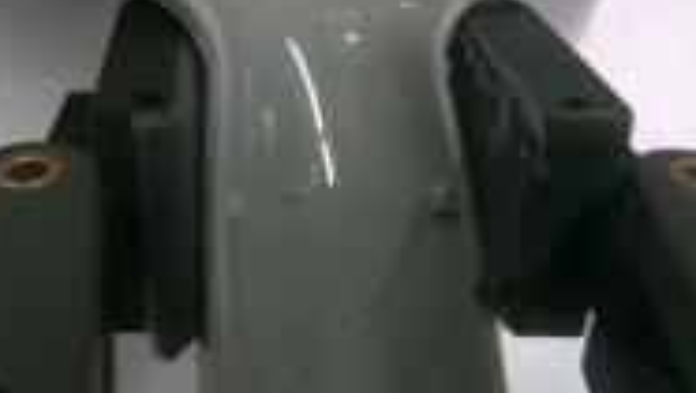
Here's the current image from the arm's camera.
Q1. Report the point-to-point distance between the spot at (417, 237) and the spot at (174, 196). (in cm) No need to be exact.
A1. 3 centimetres

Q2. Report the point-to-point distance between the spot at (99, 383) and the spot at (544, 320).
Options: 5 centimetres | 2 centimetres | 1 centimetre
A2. 5 centimetres

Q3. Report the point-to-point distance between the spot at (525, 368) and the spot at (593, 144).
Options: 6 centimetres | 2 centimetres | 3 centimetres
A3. 6 centimetres

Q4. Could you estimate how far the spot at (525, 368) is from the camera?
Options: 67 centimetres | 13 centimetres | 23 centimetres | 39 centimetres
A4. 13 centimetres

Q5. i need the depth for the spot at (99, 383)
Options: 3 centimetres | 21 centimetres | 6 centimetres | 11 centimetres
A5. 6 centimetres

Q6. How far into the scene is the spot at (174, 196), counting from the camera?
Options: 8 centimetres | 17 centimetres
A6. 8 centimetres

